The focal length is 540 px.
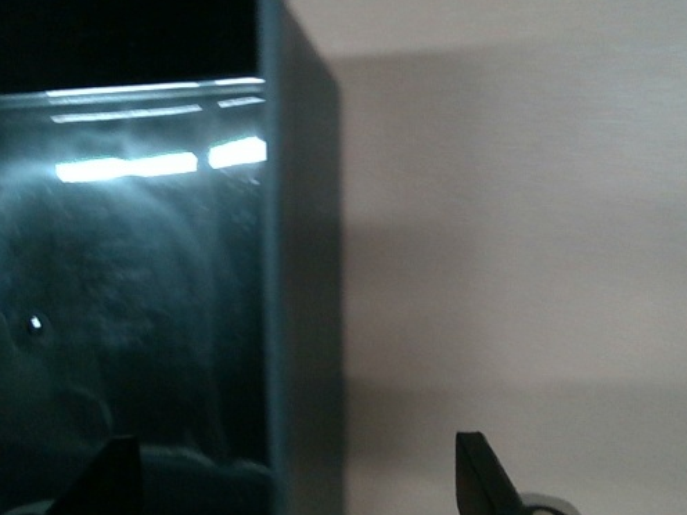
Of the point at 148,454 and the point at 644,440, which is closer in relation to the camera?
the point at 644,440

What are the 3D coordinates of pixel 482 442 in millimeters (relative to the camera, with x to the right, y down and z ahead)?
(36, 48, 141)

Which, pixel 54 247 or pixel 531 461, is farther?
pixel 54 247

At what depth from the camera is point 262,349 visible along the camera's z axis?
0.238 metres

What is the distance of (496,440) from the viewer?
0.208 m

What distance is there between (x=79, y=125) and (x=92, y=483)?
0.593 feet

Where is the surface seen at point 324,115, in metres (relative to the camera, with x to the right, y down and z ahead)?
(-0.007, -0.053, 0.200)

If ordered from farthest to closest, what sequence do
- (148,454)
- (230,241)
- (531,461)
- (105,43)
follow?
(148,454) > (230,241) > (531,461) > (105,43)

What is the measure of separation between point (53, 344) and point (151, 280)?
0.068 meters

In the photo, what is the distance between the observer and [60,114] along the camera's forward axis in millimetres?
248

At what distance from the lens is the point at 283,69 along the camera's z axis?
13.8cm

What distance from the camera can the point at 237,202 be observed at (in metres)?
0.231

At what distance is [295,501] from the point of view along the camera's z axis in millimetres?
167

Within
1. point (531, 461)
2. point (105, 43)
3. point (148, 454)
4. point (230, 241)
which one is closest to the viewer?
point (105, 43)

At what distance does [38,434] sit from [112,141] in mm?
155

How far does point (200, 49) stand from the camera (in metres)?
0.182

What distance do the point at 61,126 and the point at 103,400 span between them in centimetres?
13.4

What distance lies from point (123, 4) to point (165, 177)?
0.327 feet

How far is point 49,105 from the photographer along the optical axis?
0.249 meters

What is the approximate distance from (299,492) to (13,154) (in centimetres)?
21.2

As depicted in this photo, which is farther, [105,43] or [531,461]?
[531,461]

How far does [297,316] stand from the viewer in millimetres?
174

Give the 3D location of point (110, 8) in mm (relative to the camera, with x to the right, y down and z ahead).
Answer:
(-66, -71, 149)
